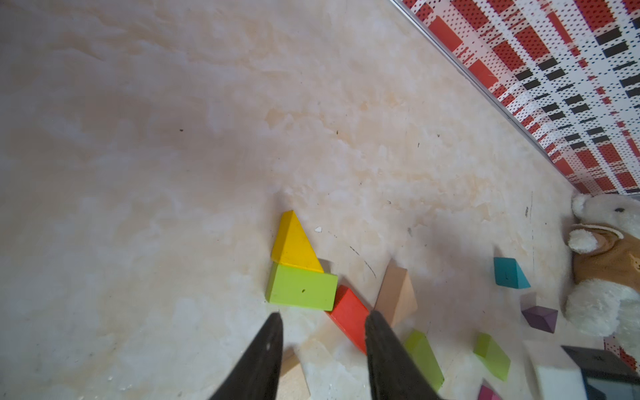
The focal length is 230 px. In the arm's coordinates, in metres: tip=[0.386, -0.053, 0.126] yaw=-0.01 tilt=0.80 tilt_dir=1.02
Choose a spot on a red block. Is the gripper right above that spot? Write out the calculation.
Red block: pixel (347, 317)
Going straight down, the gripper lands at: (260, 285)
Error right in the picture ≈ 0.078 m
Error up in the picture ≈ -0.031 m
Picture right, in the arm's axes = (cos(yaw), sin(yaw)) = (cos(-0.01), sin(-0.01)) = (1.000, -0.010)
Picture up, in the arm's axes = (-sin(yaw), cos(yaw)) = (0.010, 1.000)
Move = error right × picture right + error up × picture up = 0.078 × (1.000, -0.010) + (-0.031) × (0.010, 1.000) = (0.078, -0.032) m
Target = tip + move = (0.386, -0.053) + (0.078, -0.032) = (0.464, -0.085) m
Distance to move = √(0.078² + (-0.032)²) = 0.084 m
Lined up (within 0.02 m)? 0.084 ≥ 0.02, so no
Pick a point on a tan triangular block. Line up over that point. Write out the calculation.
Tan triangular block: pixel (397, 297)
Going straight down, the gripper lands at: (260, 285)
Error right in the picture ≈ 0.132 m
Error up in the picture ≈ -0.019 m
Picture right, in the arm's axes = (cos(yaw), sin(yaw)) = (cos(-0.01), sin(-0.01)) = (1.000, -0.010)
Picture up, in the arm's axes = (-sin(yaw), cos(yaw)) = (0.010, 1.000)
Move = error right × picture right + error up × picture up = 0.132 × (1.000, -0.010) + (-0.019) × (0.010, 1.000) = (0.132, -0.020) m
Target = tip + move = (0.386, -0.053) + (0.132, -0.020) = (0.518, -0.073) m
Distance to move = √(0.132² + (-0.020)²) = 0.134 m
Lined up to begin with (within 0.02 m)? 0.134 ≥ 0.02, so no
